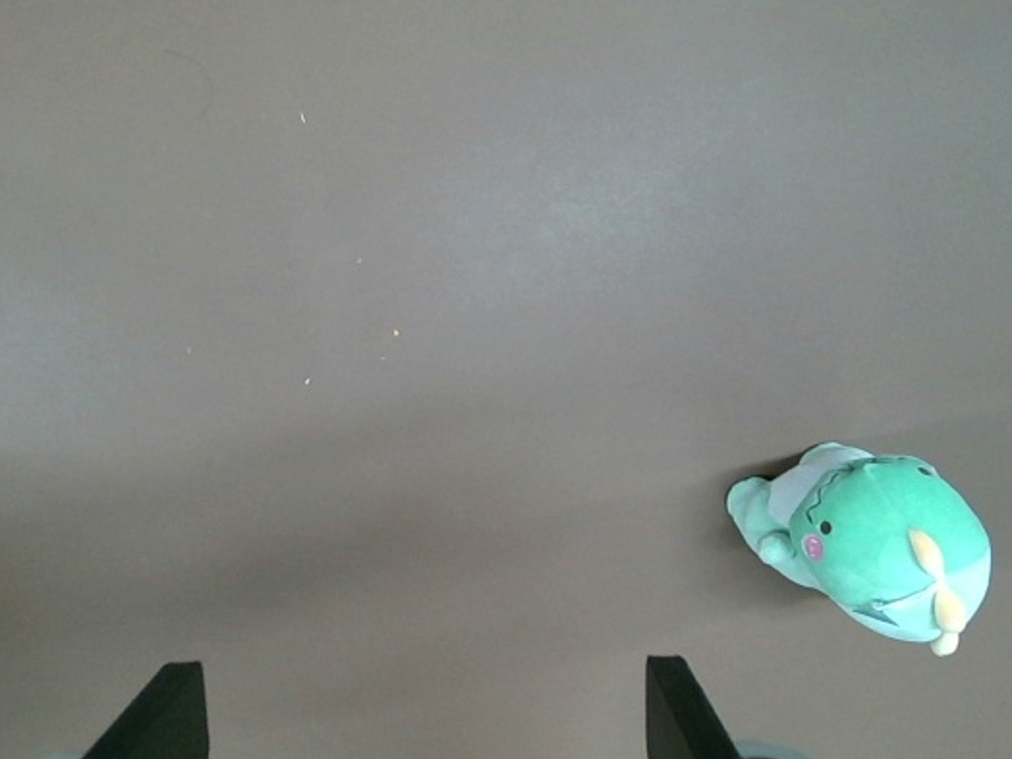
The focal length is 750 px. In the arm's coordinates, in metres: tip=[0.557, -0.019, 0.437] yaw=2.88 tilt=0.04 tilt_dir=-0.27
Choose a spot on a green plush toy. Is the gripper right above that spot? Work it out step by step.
Green plush toy: at (854, 524)
Going straight down, the gripper lands at: (478, 412)
Gap right in the image ≈ 0.224 m
Gap up in the image ≈ -0.047 m
Image right, in the arm's axes = (cos(yaw), sin(yaw)) = (cos(2.88), sin(2.88)) = (-0.966, 0.259)
Image up, in the arm's axes = (-sin(yaw), cos(yaw)) = (-0.259, -0.966)
Move = gap right × image right + gap up × image up = 0.224 × (-0.966, 0.259) + (-0.047) × (-0.259, -0.966) = (-0.204, 0.103) m
Goal = tip + move = (0.557, -0.019) + (-0.204, 0.103) = (0.353, 0.084) m
Distance to move = √((-0.204)² + 0.103²) = 0.229 m
Lined up (within 0.02 m)? 0.229 ≥ 0.02, so no
